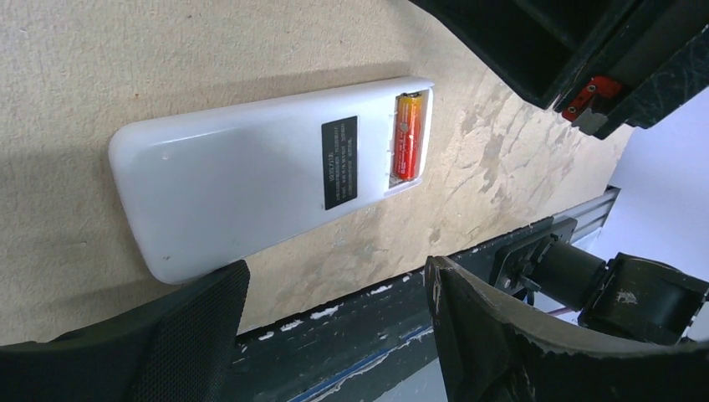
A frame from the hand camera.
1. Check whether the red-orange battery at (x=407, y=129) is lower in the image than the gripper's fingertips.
no
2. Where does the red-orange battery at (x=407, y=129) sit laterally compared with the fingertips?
0.030m to the right
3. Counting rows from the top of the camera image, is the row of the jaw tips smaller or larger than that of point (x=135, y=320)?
smaller
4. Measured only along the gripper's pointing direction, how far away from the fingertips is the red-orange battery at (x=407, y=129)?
about 0.053m
